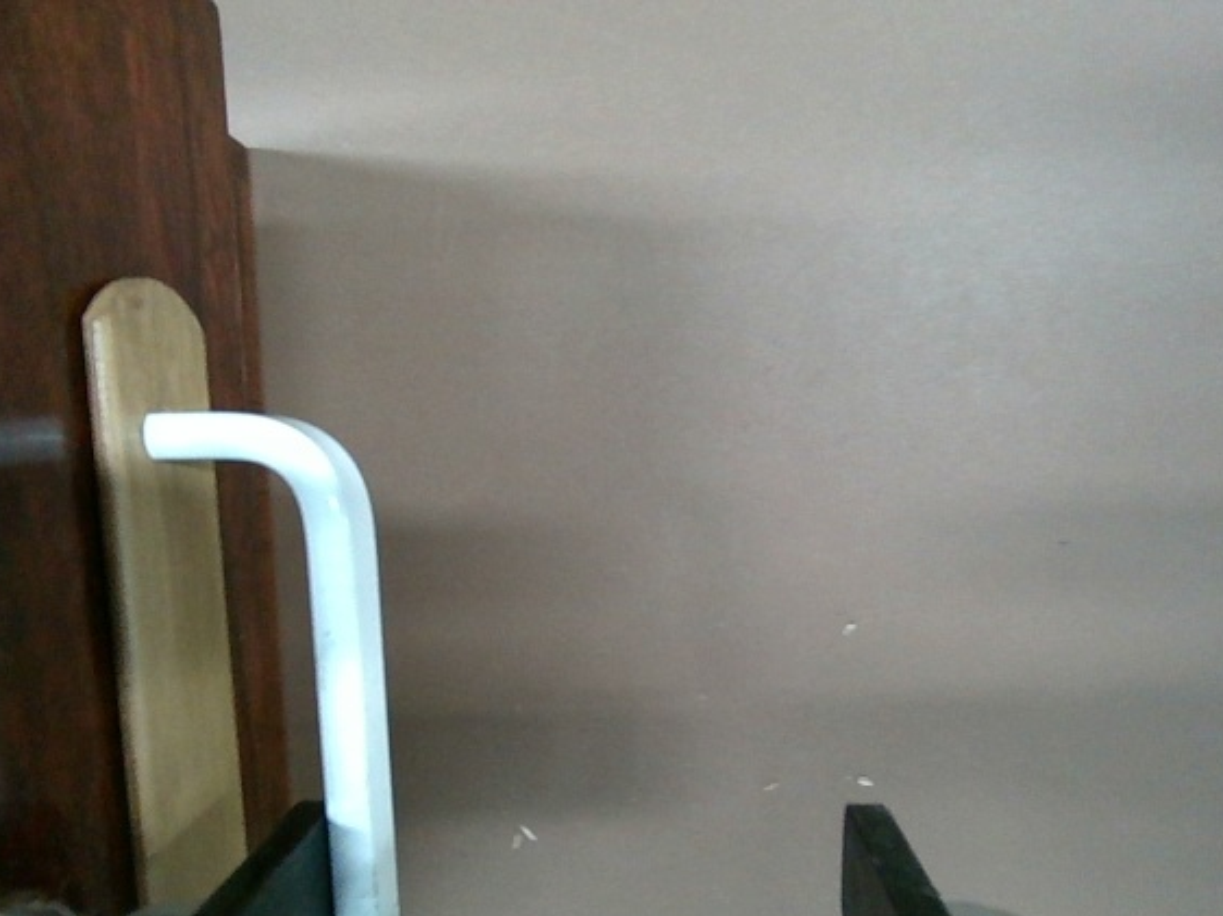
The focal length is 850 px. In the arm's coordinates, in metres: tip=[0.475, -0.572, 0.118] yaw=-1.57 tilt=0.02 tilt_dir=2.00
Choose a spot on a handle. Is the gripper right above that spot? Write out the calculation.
Handle: pixel (349, 653)
Going straight down, the gripper lands at: (626, 673)
Error right in the image ~ -0.036 m
Error up in the image ~ 0.046 m
Image right, in the arm's axes = (cos(yaw), sin(yaw)) = (cos(-1.57), sin(-1.57)) = (0.001, -1.000)
Image up, in the arm's axes = (-sin(yaw), cos(yaw)) = (1.000, 0.001)
Move = error right * image right + error up * image up = -0.036 * (0.001, -1.000) + 0.046 * (1.000, 0.001) = (0.046, 0.036) m
Goal = tip + move = (0.475, -0.572) + (0.046, 0.036) = (0.521, -0.536) m
Length of the move = sqrt(0.046**2 + 0.036**2) = 0.058 m
Lined up (within 0.02 m)? 0.058 >= 0.02, so no
